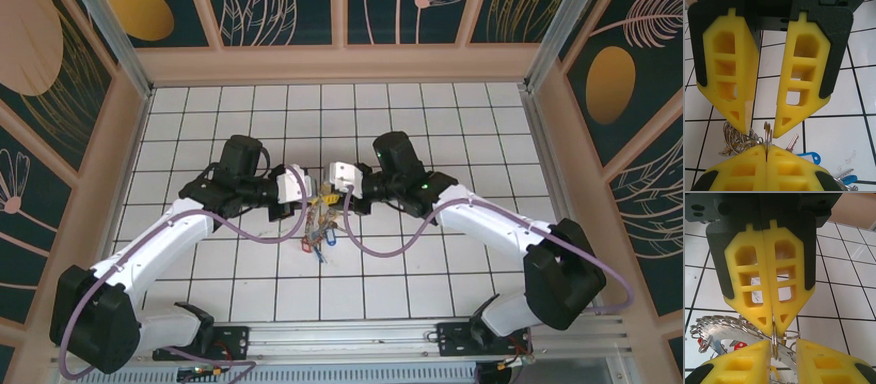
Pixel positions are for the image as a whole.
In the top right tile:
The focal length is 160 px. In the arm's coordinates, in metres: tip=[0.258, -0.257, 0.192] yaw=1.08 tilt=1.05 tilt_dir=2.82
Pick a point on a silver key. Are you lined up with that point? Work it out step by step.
Silver key: at (791, 142)
Going straight down, the gripper lands at: (800, 178)
Offset right in the image: about -0.008 m
Offset up in the image: about 0.056 m
Image right, in the arm's axes = (cos(yaw), sin(yaw)) = (cos(1.08), sin(1.08)) = (0.471, 0.882)
Image up, in the arm's axes = (-sin(yaw), cos(yaw)) = (-0.882, 0.471)
Move = offset right * image right + offset up * image up = -0.008 * (0.471, 0.882) + 0.056 * (-0.882, 0.471) = (-0.053, 0.019) m
New position = tip + move = (0.258, -0.257) + (-0.053, 0.019) = (0.205, -0.238) m
Length of the move = sqrt((-0.053)^2 + 0.019^2) = 0.056 m
Lined up (within 0.02 m)? 0.056 >= 0.02, so no
